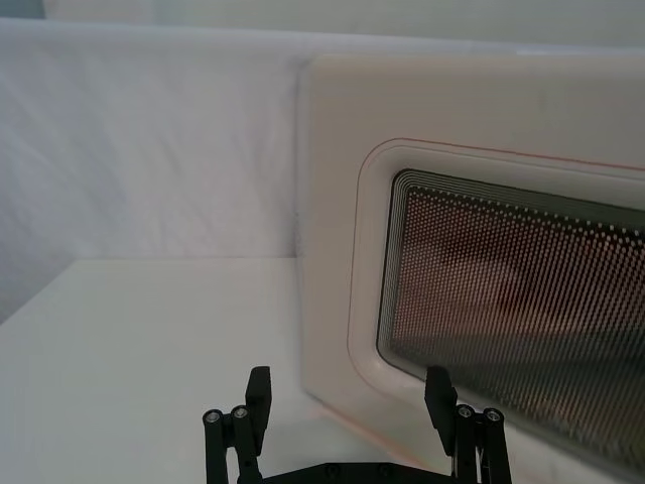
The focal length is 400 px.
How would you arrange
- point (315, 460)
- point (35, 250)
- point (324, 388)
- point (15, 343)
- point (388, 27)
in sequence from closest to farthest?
point (315, 460)
point (324, 388)
point (15, 343)
point (35, 250)
point (388, 27)

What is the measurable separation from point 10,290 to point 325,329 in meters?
0.49

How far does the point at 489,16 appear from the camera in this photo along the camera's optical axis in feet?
1.93

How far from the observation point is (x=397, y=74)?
197 mm

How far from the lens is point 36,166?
0.47 metres

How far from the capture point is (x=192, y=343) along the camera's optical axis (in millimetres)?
373

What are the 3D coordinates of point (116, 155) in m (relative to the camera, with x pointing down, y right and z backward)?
(-0.105, -0.255, -0.483)

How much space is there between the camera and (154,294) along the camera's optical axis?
17.50 inches

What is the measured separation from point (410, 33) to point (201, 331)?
0.50 m

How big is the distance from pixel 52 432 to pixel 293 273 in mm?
297

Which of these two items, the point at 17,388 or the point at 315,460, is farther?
the point at 17,388

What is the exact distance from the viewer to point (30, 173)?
0.48m

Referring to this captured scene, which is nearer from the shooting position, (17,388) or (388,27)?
(17,388)

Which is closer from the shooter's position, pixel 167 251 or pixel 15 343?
pixel 15 343

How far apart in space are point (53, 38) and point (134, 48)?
0.269 ft

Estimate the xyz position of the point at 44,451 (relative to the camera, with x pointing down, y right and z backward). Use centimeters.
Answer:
(13.8, -18.5, -26.0)

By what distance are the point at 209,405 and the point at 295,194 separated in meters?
0.30

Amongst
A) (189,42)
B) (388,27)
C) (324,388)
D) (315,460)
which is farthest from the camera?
(388,27)

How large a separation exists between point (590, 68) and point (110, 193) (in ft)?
1.67

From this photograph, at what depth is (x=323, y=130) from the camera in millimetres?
230

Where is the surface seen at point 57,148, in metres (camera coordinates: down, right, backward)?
(-0.111, -0.319, -0.470)

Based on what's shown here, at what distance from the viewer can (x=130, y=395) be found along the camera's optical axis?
30.8 cm

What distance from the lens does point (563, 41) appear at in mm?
619
